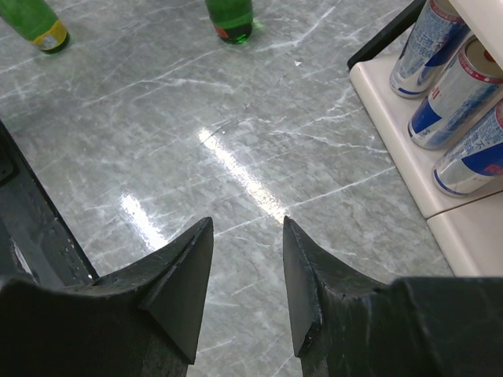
[request] A person stands across from the camera looking straight at it. To that person, is the green bottle at pixel (231, 16) on the left or right side of the silver can at pixel (472, 162)?
[reply] right
[request] If this photo were flipped horizontally, which side of the green bottle at pixel (231, 16) would the silver can at pixel (472, 162) appear on, left or right?
[reply] left
[request] Discarding the one that sits lower in the picture, which of the silver can at pixel (472, 162) or the green bottle at pixel (231, 16) is kept?
[reply] the green bottle
[request] If objects in the photo were listed from top to bottom, which of the green bottle at pixel (231, 16) or the silver can at pixel (472, 162) would come later?
[reply] the silver can
